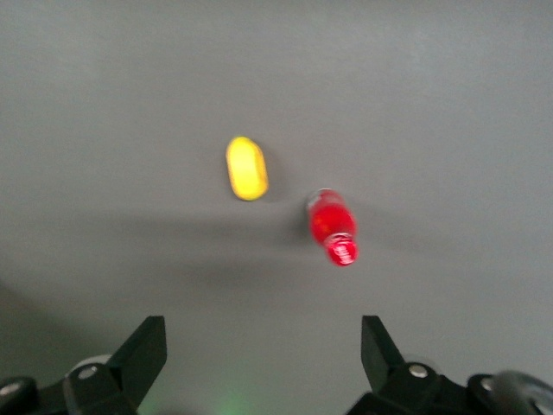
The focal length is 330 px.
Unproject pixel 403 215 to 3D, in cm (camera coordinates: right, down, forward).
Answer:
(18.1, 1.1, 48.7)

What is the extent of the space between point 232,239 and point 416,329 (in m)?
0.328

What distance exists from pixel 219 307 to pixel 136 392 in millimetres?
422

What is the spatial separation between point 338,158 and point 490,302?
337 millimetres

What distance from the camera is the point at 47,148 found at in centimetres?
46.6

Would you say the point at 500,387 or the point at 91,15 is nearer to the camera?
the point at 500,387

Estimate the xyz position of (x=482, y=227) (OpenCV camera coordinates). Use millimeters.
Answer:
(301, 29, 491)

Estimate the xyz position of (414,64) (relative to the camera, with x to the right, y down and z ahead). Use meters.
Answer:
(0.177, -0.190, 0.438)

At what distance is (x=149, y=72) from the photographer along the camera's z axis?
44.3cm

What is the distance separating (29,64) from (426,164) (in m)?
0.558

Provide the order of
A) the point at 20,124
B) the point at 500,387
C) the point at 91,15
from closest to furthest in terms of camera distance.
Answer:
the point at 500,387 < the point at 91,15 < the point at 20,124

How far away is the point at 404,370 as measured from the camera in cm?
9.6

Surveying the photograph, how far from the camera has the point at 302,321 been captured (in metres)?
0.528

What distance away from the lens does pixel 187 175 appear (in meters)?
0.474

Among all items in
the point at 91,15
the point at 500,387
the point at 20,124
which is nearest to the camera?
the point at 500,387

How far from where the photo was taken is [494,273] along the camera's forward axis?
0.509 meters

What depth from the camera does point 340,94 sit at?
44.8cm

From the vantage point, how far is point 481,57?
1.427 feet

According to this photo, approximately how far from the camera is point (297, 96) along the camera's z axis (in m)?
0.448

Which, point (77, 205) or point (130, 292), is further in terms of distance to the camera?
point (130, 292)

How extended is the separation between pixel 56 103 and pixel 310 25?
359 millimetres

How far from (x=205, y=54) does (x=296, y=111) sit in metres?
0.142

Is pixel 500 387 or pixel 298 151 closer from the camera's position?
pixel 500 387
